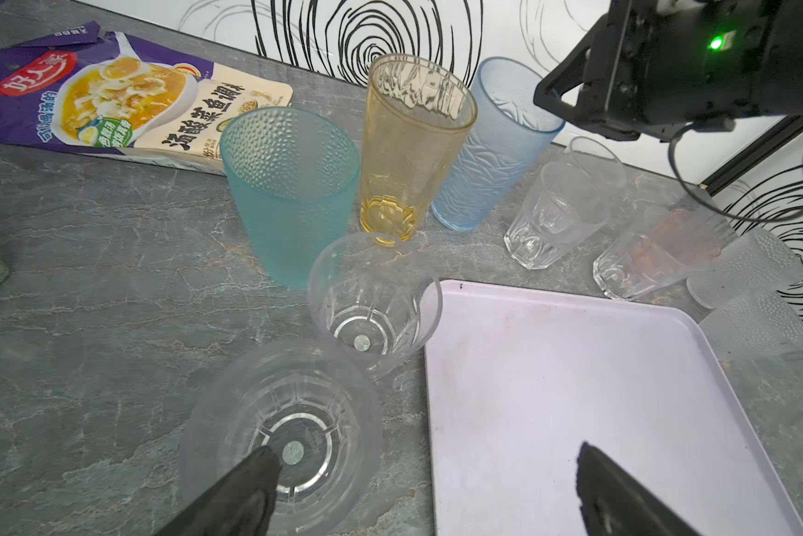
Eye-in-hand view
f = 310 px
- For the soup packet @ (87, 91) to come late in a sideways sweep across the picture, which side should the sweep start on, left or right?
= right
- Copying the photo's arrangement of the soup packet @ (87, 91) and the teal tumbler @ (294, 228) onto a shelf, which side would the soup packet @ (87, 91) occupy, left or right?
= left
